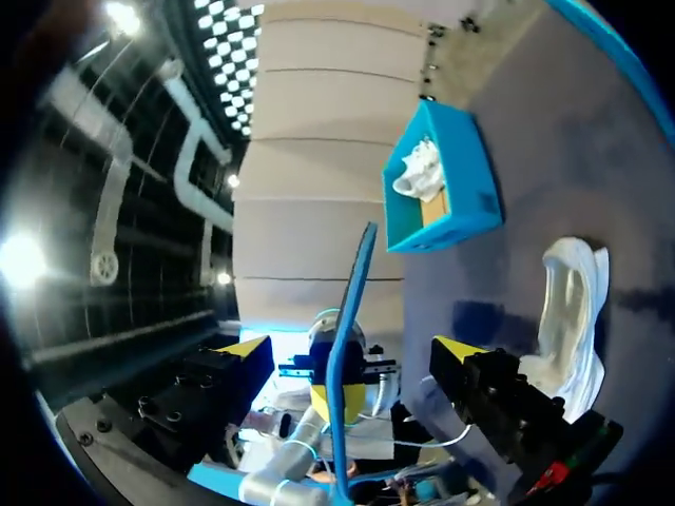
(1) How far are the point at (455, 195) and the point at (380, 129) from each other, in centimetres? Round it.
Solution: About 209 centimetres, straight-line.
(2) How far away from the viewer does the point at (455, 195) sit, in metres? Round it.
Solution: Roughly 0.36 metres from the viewpoint.
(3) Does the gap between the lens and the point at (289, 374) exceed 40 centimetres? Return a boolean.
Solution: False
